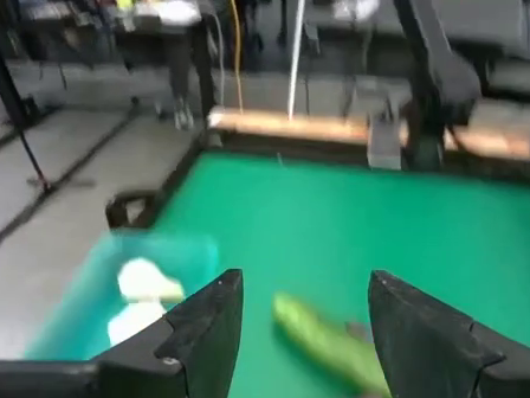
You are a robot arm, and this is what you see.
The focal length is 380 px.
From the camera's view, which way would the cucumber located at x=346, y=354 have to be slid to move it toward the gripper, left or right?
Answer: left
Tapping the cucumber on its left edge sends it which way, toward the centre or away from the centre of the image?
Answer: away from the centre
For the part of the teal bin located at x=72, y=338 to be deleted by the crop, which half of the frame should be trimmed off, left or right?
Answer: left
